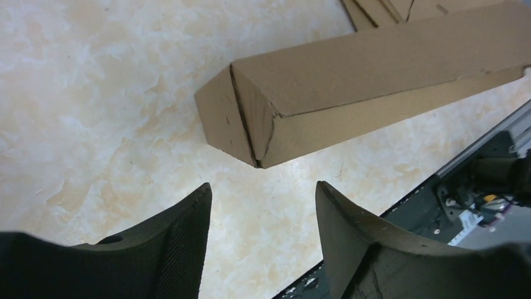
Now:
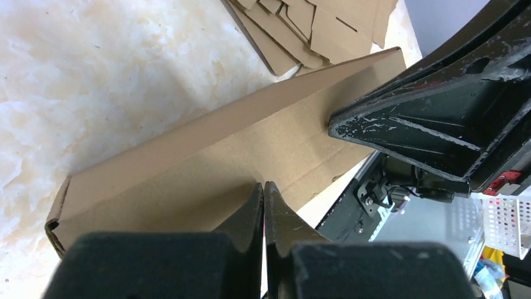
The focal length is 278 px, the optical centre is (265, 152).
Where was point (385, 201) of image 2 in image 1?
[471, 207]
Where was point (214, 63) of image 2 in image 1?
[313, 30]
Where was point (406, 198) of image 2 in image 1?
[498, 216]
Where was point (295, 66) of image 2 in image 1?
hidden
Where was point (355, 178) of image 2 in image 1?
[436, 174]
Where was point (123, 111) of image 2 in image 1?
[234, 55]
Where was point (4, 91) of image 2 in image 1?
[160, 23]
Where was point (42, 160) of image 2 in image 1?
[172, 78]
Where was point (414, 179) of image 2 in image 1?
[512, 184]
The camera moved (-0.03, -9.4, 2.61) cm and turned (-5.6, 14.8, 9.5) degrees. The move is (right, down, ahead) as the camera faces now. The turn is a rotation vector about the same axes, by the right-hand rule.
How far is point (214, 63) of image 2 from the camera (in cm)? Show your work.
Match in image 1: (313, 30)
Lens distortion: small
With the camera's turn undone = (313, 30) rotated by (5.6, -14.8, -9.5) degrees = (217, -4)
Shift in y = -4 − 63 = -67 px
Pixels from centre = -4 − 152 = -156 px
Depth = (focal length × move down − pixels from centre × move ahead) ÷ shift = (278 × (-9.4) − (-156) × 2.61) ÷ (-67) = (-2613.2 − (-407.16)) ÷ (-67) = -2206.04 ÷ (-67) = 32.9 cm
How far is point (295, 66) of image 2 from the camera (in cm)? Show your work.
Match in image 1: hidden, so can't triangulate
Estimated depth ≈ 39.4 cm
